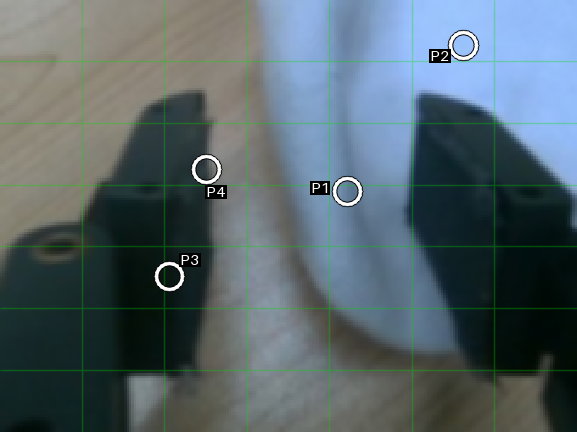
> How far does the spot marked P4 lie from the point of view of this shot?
Somewhere near 3.8 inches.
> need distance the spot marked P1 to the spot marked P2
Roughly 2.2 inches.
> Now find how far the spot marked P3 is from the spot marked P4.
Looks like 0.9 inches.
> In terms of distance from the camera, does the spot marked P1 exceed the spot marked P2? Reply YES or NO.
NO
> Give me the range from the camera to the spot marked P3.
Roughly 3.1 inches.
